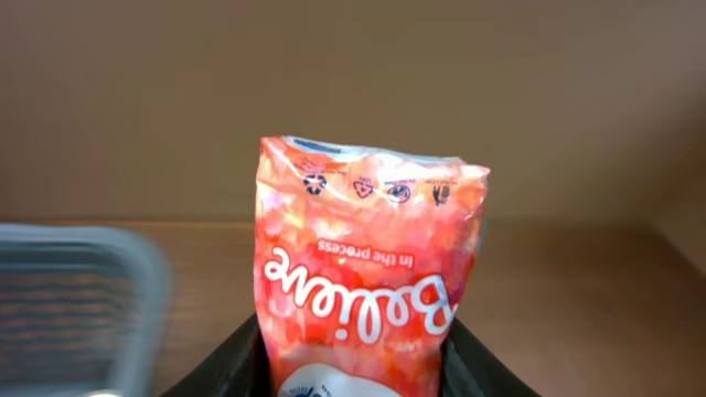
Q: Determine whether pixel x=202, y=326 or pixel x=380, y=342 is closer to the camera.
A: pixel x=380, y=342
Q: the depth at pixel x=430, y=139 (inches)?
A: 25.6 in
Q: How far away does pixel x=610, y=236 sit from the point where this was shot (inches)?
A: 35.4 in
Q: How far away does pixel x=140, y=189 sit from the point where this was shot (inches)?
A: 24.2 in
